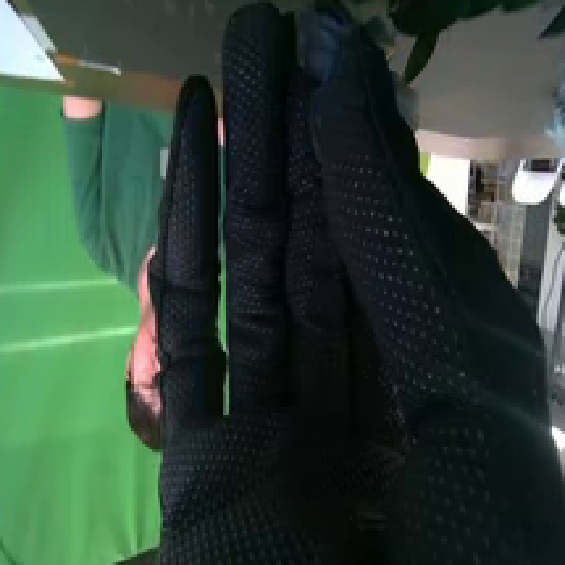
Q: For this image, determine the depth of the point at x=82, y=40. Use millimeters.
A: 163 millimeters, roughly.
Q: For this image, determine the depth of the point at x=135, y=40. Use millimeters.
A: 163 millimeters, roughly.
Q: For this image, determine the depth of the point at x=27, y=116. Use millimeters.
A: 924 millimeters, roughly.
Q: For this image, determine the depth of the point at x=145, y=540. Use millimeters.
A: 1287 millimeters, roughly.
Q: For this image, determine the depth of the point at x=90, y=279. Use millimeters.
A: 1067 millimeters, roughly.
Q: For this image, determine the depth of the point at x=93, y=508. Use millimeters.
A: 1168 millimeters, roughly.
